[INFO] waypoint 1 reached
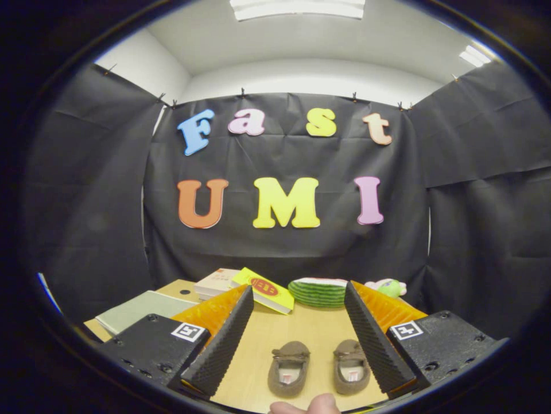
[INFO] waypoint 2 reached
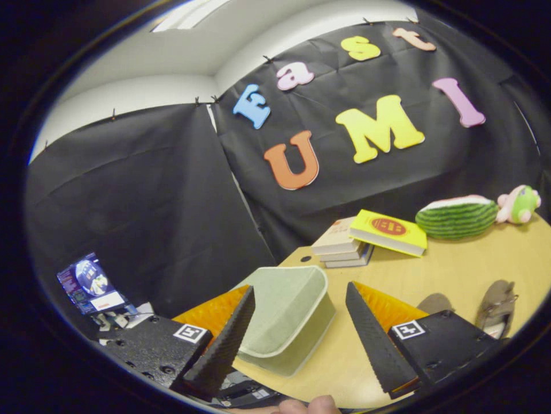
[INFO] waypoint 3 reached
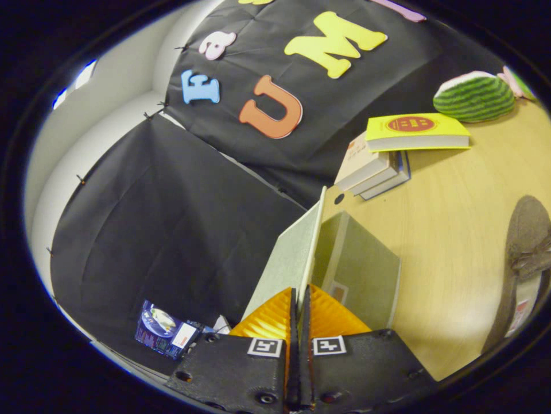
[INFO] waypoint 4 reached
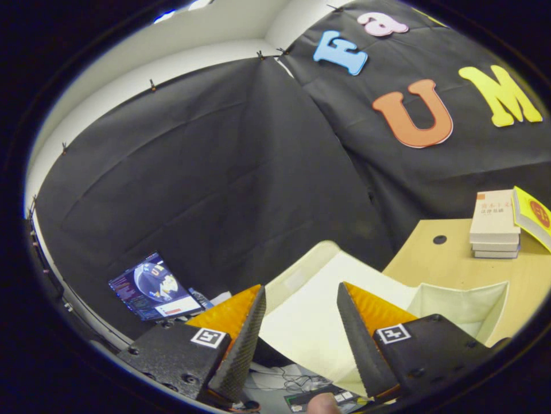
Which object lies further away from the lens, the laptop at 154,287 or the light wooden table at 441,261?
The laptop is further.
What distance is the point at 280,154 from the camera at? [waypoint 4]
Its depth is about 89.0 cm.
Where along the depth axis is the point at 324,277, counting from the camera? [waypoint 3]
It's about 18.0 cm away.
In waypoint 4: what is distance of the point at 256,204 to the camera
The camera is 89.5 cm from the point at 256,204.
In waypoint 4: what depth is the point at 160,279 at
About 60.9 cm from the camera.
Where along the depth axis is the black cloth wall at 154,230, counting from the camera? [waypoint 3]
The camera is 93.8 cm from the black cloth wall at 154,230.
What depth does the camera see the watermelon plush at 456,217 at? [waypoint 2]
That's 36.0 cm.
